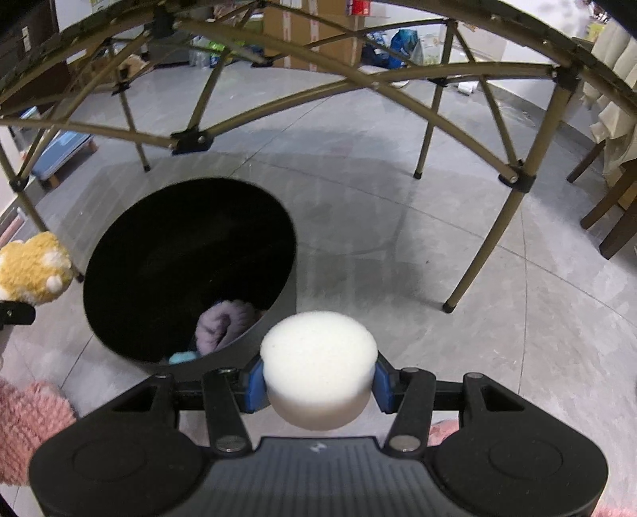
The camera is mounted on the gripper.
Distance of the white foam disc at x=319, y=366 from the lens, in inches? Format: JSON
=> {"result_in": 4.4}
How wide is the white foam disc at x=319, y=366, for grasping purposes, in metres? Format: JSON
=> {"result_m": 0.046}
